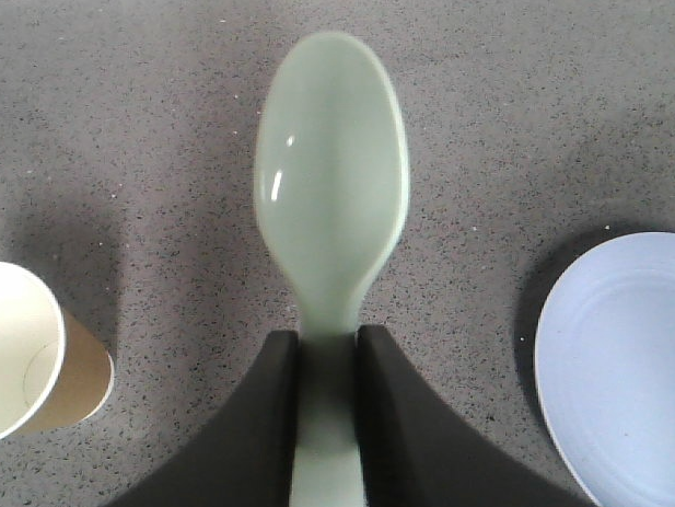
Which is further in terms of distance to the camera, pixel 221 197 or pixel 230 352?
pixel 221 197

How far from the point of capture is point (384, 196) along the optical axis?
12.4 centimetres

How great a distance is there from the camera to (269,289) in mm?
411

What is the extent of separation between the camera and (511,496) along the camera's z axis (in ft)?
0.206

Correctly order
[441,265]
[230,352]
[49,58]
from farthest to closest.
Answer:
1. [49,58]
2. [441,265]
3. [230,352]

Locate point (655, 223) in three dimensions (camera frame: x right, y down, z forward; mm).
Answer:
(263, -25, 459)

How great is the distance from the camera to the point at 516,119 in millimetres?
482

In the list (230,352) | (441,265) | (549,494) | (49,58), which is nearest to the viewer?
(549,494)

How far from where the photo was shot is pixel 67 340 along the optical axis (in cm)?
27.6

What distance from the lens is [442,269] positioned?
42.6cm

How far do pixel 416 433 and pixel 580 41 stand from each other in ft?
1.784

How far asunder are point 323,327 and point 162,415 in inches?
11.67

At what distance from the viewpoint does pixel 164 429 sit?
0.373 metres

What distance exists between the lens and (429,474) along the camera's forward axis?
68 mm

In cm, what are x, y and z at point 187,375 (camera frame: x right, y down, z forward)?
(-10.6, 8.5, 38.6)

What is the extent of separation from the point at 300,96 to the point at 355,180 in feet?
0.078

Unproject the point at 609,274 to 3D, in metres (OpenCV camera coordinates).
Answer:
(0.206, 0.015, 0.420)

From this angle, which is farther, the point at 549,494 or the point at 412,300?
the point at 412,300

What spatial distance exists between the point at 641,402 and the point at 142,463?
1.133 feet

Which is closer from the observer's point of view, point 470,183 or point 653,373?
point 653,373

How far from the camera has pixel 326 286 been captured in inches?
4.82

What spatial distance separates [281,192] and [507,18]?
0.485 metres

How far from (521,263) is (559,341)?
0.220 ft
